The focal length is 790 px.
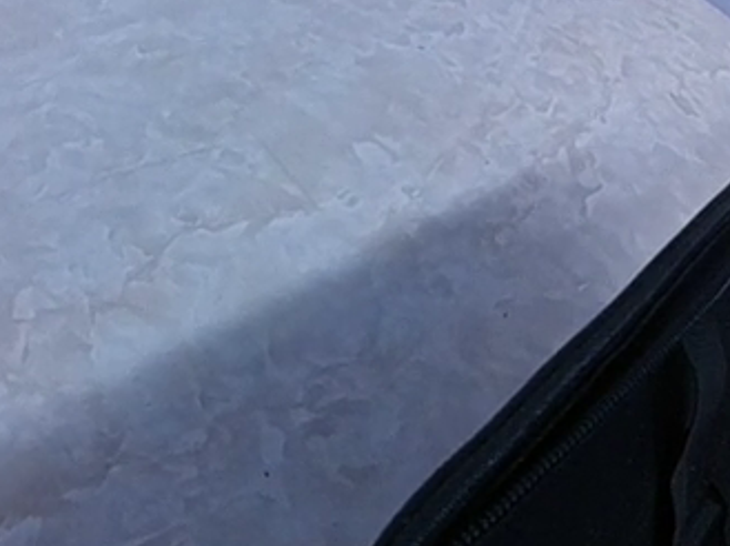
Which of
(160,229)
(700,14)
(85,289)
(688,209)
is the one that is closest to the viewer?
(85,289)

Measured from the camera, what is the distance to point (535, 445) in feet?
0.393

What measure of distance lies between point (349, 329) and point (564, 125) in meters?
0.183

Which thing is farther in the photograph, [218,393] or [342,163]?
[342,163]

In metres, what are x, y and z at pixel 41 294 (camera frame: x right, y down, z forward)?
(-0.105, 0.007, 0.239)

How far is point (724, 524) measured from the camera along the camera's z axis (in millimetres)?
231

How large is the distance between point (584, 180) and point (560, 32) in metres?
0.140

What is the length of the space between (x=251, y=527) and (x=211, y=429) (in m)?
0.033

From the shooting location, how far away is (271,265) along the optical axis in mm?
273

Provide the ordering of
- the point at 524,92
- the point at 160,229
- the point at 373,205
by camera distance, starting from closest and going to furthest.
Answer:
the point at 160,229 → the point at 373,205 → the point at 524,92

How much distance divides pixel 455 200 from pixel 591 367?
0.194 meters

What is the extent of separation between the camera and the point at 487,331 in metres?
0.278

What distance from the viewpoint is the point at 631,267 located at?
12.68 inches

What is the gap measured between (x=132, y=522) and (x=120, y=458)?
0.020m

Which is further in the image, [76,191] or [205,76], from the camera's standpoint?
[205,76]

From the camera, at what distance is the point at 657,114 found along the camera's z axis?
1.366ft

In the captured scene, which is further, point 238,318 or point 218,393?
point 238,318

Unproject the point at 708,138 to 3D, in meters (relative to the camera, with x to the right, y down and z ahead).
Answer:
(0.196, -0.076, 0.414)

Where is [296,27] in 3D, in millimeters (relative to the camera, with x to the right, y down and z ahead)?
(-34, -121, 375)

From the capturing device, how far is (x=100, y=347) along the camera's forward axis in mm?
234

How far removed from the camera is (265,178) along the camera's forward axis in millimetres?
300

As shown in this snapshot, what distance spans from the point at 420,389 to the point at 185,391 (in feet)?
0.249

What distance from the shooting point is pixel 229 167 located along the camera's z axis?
0.299 m
